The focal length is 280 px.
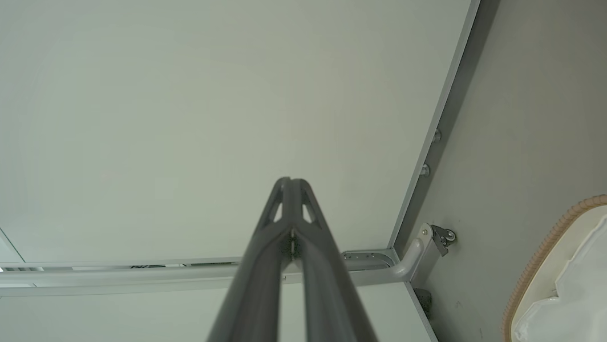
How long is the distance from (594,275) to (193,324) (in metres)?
0.751

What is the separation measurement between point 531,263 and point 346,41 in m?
0.472

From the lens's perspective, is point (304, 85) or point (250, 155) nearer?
point (304, 85)

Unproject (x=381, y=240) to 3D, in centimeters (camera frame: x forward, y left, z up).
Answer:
(93.1, -25.0, -22.3)

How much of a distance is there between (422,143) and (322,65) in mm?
335

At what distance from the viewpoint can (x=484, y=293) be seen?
653 millimetres

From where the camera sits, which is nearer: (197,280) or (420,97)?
(420,97)

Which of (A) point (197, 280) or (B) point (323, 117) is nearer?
(B) point (323, 117)

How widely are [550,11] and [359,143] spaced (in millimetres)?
415

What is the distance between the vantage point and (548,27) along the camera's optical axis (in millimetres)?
480

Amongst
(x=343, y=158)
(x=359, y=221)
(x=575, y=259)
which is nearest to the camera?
(x=575, y=259)

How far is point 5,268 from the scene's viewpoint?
71.7cm

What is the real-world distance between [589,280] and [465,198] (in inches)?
13.75

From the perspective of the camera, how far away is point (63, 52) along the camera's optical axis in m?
0.487

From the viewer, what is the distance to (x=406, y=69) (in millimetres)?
613

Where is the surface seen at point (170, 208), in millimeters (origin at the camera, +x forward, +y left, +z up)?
(737, 360, -101)

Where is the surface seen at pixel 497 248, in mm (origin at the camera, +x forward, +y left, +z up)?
(613, -407, -163)

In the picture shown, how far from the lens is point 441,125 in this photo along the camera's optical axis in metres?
0.784

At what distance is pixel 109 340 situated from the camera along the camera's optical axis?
2.030 feet

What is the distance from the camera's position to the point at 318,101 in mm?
631

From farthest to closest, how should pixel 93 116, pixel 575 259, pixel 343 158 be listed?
pixel 343 158, pixel 93 116, pixel 575 259

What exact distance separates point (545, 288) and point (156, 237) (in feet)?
2.793

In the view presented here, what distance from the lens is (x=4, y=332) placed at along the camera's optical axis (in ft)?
1.928
